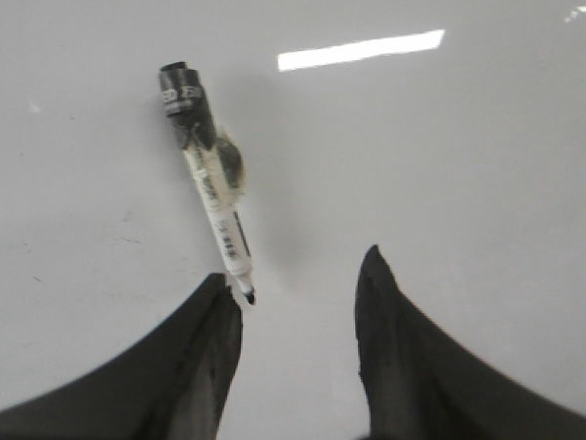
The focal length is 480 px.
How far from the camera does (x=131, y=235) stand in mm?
271

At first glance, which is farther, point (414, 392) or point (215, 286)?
point (215, 286)

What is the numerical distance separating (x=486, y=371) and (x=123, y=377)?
5.7 cm

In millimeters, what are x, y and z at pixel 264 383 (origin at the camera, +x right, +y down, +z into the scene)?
(-18, 102, 310)

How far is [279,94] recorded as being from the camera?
10.01 inches

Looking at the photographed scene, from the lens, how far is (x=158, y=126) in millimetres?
254

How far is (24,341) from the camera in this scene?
0.285m

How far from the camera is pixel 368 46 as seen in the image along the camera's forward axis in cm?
25.1

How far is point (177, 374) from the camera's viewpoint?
76 mm

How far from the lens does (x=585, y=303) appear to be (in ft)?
1.036

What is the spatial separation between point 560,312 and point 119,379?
315 millimetres

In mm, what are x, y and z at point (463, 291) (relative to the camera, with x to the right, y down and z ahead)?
(106, 44, 303)

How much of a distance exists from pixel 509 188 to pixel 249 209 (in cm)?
15.3

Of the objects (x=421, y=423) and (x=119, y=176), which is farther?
(x=119, y=176)

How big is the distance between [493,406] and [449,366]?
11 mm

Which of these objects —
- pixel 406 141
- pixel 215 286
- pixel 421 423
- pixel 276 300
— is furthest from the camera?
pixel 276 300

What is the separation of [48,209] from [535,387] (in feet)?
1.072

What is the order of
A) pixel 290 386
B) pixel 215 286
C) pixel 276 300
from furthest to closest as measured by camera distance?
pixel 290 386, pixel 276 300, pixel 215 286

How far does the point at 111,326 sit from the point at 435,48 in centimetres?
24.0

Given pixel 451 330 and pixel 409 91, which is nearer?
pixel 409 91

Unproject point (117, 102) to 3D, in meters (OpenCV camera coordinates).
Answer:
(-0.091, -0.060, 0.248)

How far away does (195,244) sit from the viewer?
0.276 meters

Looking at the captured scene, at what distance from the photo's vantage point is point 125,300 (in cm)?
28.3
